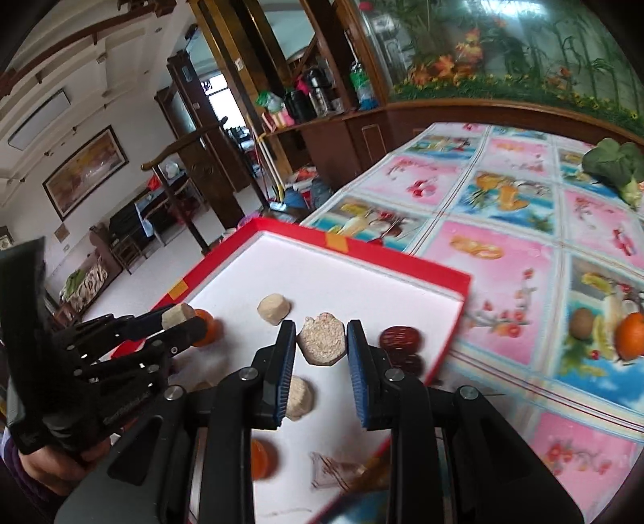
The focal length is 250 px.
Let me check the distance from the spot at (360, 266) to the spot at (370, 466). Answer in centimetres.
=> 17 centimetres
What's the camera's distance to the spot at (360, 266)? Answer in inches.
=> 9 inches
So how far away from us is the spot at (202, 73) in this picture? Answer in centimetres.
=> 336 centimetres
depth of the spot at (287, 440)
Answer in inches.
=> 5 inches
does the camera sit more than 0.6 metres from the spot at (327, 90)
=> yes
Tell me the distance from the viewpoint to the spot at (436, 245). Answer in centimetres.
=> 22 centimetres
